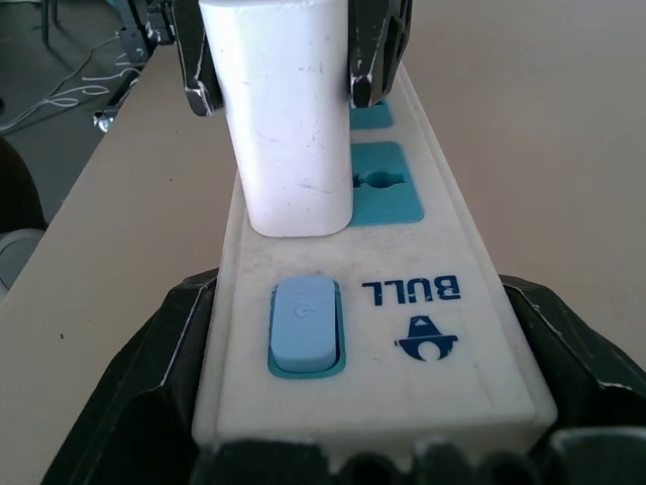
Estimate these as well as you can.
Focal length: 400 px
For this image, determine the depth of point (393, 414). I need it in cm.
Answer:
6 centimetres, roughly.
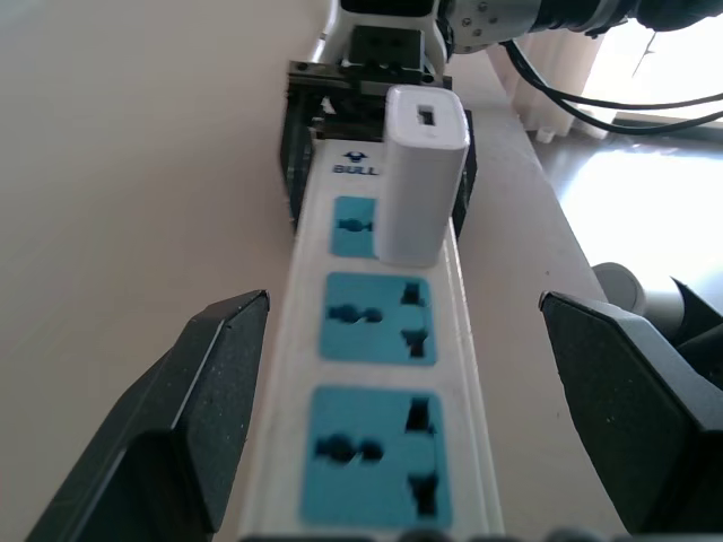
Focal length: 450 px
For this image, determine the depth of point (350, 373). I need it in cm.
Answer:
11 centimetres, roughly.
